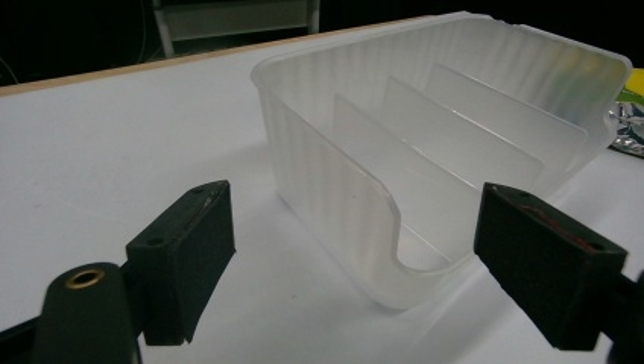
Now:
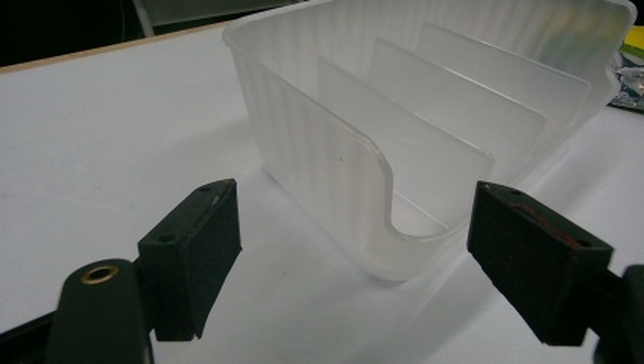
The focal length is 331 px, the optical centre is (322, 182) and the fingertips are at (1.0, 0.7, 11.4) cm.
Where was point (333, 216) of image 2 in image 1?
[342, 245]
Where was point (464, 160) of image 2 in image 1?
[465, 199]
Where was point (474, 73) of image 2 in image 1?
[479, 114]
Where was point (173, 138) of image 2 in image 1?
[194, 159]
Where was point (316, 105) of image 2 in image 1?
[334, 148]
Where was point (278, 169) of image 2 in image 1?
[293, 197]
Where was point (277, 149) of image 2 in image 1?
[293, 178]
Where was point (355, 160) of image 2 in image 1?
[366, 199]
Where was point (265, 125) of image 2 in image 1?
[283, 155]
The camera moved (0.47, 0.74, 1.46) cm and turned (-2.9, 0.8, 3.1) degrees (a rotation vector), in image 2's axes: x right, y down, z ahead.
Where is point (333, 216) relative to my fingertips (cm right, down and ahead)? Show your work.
In image 1: (342, 245)
Lens distortion: small
With the camera's turn undone = (342, 245) rotated by (2.9, -0.8, -3.1) degrees = (340, 227)
Shift in y = 227 - 216 = 11 px
Pixels from centre = 227 - 182 = 45 px
Depth = (focal length * move down - pixels from centre * move ahead) / shift = (331 * 0.74 - 45 * 1.46) / 11 = (244.94 - 65.7) / 11 = 179.24 / 11 = 16.3 cm
Right of the camera = (x - centre x) * depth / focal length = (333 - 322) * 16.3 / 331 = 0.5 cm
Down from the camera = (y - centre y) * depth / focal length = (216 - 182) * 16.3 / 331 = 1.7 cm
Offset = (right, down, depth) - fingertips = (0.5, 1.7, 16.3) - (1.0, 0.7, 11.4) = (-0.5, 1.0, 4.9) cm
If I closed now, would that point be between the fingertips? no
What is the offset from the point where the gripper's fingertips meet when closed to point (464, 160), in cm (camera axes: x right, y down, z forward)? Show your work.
In image 1: (465, 199)
Lens distortion: small
With the camera's turn undone = (465, 199) rotated by (2.9, -0.8, -3.1) degrees = (460, 175)
Shift in y = 175 - 160 = 15 px
Pixels from centre = 175 - 182 = -7 px
Depth = (focal length * move down - pixels from centre * move ahead) / shift = (331 * 0.74 - (-7) * 1.46) / 15 = (244.94 - (-10.22)) / 15 = 255.16 / 15 = 17.0 cm
Right of the camera = (x - centre x) * depth / focal length = (464 - 322) * 17.0 / 331 = 7.3 cm
Down from the camera = (y - centre y) * depth / focal length = (160 - 182) * 17.0 / 331 = -1.1 cm
Offset = (right, down, depth) - fingertips = (7.3, -1.1, 17.0) - (1.0, 0.7, 11.4) = (6.3, -1.8, 5.6) cm
If I closed now, would that point be between the fingertips? no
